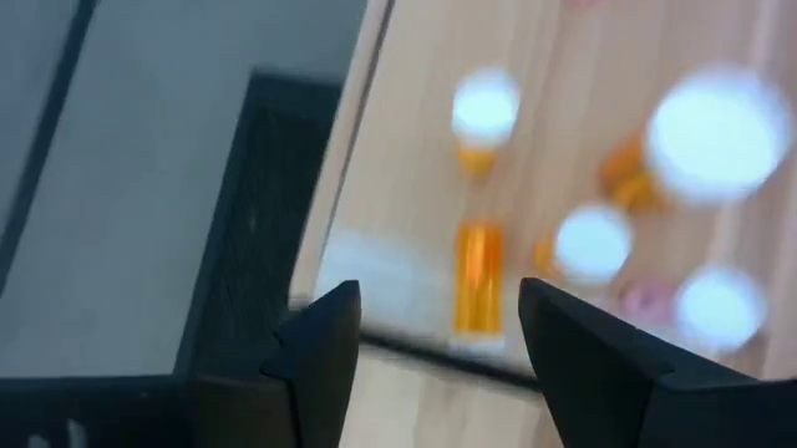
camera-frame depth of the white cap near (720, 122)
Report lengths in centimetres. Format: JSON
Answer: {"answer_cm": 15.0}
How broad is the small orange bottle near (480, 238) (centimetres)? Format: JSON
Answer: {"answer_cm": 2.4}
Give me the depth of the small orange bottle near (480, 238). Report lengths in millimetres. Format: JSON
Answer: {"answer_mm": 211}
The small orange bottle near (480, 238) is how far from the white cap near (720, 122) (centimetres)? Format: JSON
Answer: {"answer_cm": 10.9}
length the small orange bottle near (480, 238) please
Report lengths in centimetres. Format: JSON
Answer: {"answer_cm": 6.1}
